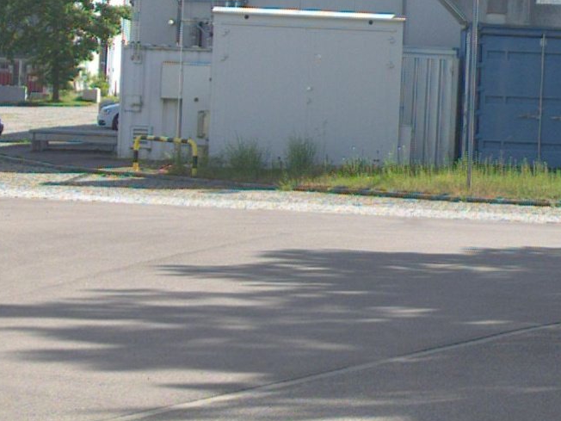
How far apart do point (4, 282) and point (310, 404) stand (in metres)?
6.39

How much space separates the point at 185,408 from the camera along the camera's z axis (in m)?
14.5

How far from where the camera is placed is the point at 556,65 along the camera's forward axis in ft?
158

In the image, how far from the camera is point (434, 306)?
2070 cm

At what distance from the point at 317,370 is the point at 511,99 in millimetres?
32185

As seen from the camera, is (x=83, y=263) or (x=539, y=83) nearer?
(x=83, y=263)

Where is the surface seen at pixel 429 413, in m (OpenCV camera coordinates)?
(0.72, 0.98, 14.28)

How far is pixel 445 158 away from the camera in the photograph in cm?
5074

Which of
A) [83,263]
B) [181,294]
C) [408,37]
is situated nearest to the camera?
[181,294]

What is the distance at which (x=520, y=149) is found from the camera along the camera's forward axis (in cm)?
4840

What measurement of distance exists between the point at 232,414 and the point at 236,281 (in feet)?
24.7

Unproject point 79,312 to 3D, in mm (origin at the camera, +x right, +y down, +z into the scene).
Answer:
(-1290, 651, 18952)

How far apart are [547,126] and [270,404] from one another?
3407 cm

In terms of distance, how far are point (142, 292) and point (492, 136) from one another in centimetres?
2822

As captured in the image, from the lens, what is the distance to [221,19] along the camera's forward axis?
2135 inches

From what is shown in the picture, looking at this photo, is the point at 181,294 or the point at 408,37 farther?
the point at 408,37

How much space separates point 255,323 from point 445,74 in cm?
3210

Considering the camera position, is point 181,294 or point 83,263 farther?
point 83,263

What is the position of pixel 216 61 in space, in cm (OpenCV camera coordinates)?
(-112, -260, 5174)

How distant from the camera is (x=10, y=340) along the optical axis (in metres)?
17.1

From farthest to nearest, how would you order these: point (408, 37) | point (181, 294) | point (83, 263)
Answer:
point (408, 37)
point (83, 263)
point (181, 294)

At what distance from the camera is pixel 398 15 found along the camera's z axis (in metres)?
47.7

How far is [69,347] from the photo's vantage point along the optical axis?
55.2ft
